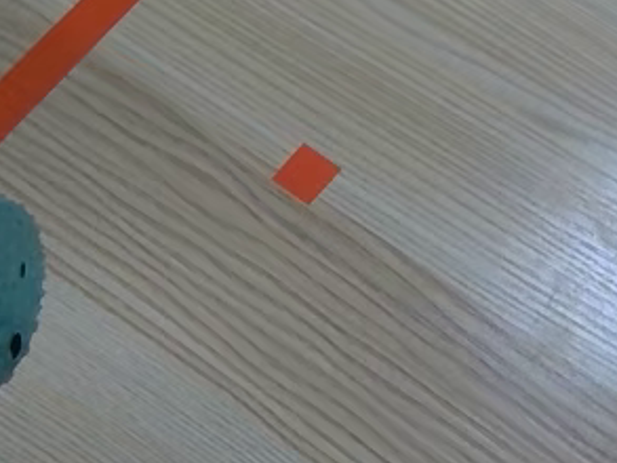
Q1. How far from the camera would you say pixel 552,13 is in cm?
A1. 34.8

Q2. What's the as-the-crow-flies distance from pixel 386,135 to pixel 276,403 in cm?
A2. 11.4

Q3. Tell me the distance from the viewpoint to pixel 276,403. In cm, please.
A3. 30.5

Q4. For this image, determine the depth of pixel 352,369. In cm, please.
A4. 30.6

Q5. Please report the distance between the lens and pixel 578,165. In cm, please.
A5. 32.4

